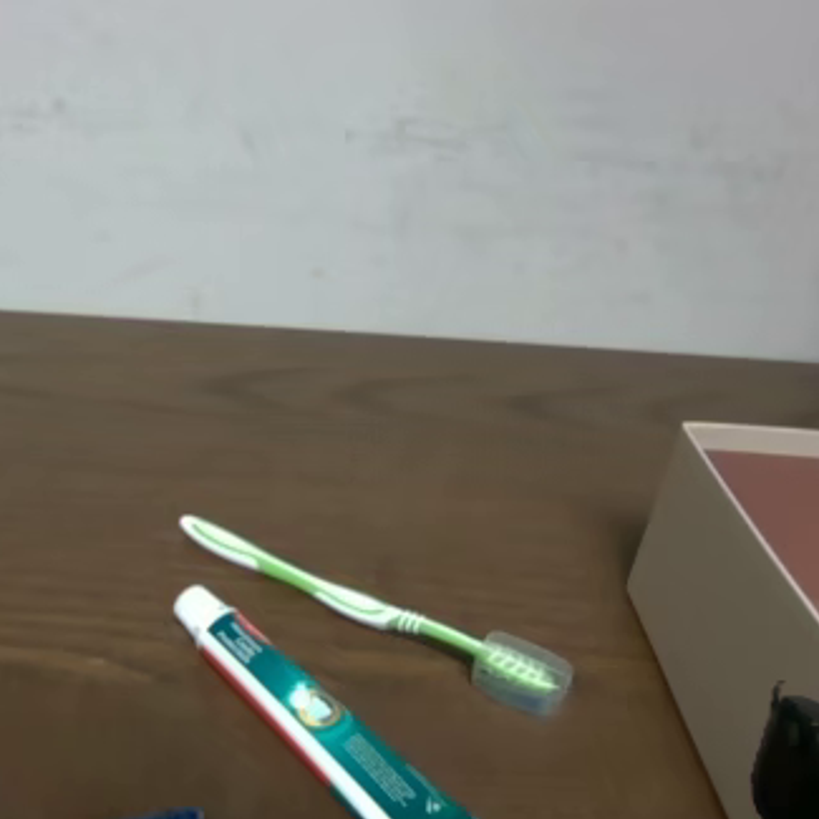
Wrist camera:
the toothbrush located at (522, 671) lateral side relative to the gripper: Right
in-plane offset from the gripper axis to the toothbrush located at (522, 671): Right by 0.068 metres; down by 0.143 metres
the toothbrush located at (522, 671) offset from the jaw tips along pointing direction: 0.177 metres
